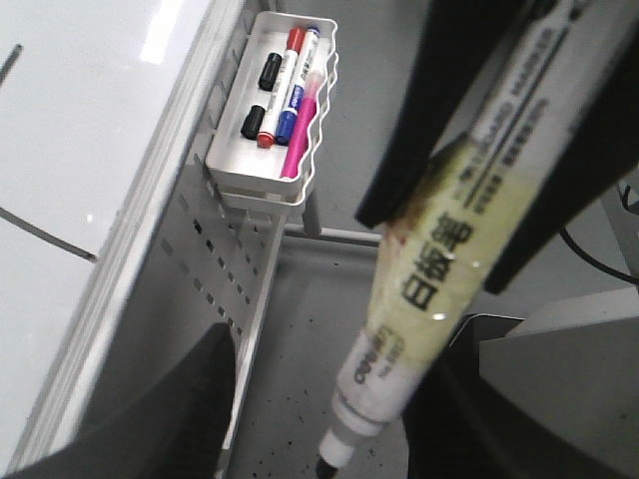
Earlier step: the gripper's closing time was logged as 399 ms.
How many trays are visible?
One tray
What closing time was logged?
399 ms
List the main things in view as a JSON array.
["markers", "white tray", "white board", "black gripper fingers", "dark cable"]
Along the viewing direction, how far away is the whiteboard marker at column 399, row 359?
11.6 cm
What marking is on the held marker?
It has dark printed Chinese characters, 白板笔, along its pale barrel.
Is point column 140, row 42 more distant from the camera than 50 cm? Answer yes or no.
no
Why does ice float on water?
Ice floats because it is less dense than liquid water.
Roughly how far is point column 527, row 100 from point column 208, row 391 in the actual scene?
8.3 cm
